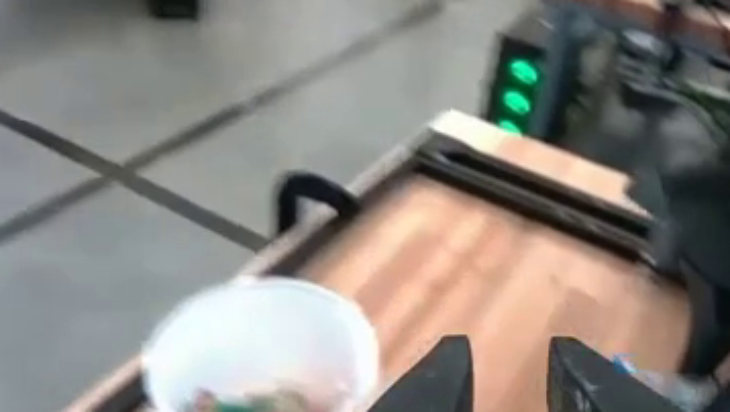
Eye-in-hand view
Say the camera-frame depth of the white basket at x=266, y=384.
That's 516 mm.
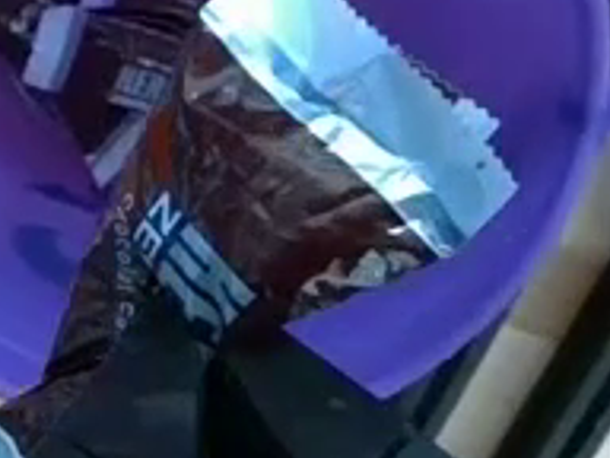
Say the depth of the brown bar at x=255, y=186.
That's 97 mm.
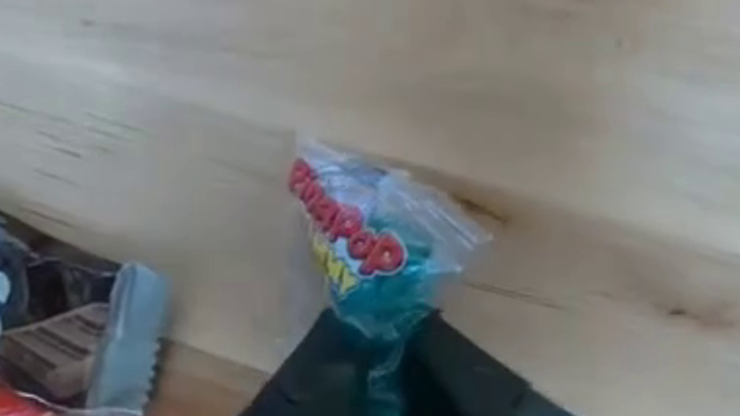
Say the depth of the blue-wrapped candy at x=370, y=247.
That's 91 mm.
